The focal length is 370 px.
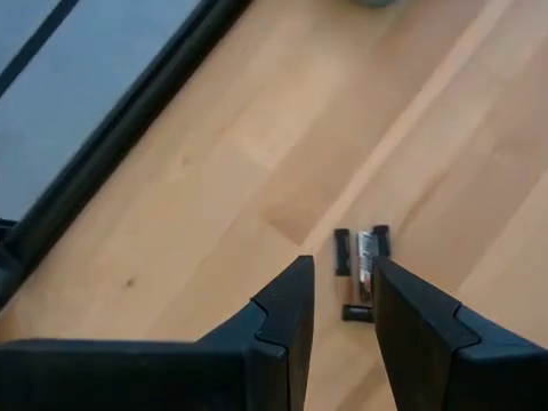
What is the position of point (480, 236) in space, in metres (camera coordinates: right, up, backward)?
(0.127, -0.019, -0.219)

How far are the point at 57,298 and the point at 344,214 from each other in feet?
0.69

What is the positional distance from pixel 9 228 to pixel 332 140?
0.830ft

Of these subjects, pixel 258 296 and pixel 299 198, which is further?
pixel 299 198

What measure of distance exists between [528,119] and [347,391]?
206 millimetres

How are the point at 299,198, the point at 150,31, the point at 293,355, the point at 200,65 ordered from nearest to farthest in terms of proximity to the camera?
1. the point at 293,355
2. the point at 299,198
3. the point at 200,65
4. the point at 150,31

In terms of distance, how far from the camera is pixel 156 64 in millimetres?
273

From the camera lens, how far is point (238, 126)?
0.27 metres

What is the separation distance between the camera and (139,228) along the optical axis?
0.881ft

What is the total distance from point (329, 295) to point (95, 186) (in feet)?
0.61

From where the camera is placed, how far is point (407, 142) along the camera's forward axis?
240 millimetres

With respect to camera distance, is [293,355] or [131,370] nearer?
[131,370]

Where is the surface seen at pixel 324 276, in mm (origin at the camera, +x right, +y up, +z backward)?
(33, -46, -234)

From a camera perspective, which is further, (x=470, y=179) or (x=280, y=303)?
(x=470, y=179)

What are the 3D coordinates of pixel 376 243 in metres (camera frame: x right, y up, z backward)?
(0.063, -0.024, -0.225)

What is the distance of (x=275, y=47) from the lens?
0.899 ft

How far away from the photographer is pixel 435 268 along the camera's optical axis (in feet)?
0.73

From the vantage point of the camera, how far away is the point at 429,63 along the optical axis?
0.811 ft

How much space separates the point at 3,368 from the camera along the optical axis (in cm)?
3.7

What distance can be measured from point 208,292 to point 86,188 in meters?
0.12

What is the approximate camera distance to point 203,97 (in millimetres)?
278

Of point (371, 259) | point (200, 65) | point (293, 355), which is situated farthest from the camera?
point (200, 65)

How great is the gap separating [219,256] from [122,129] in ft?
0.38
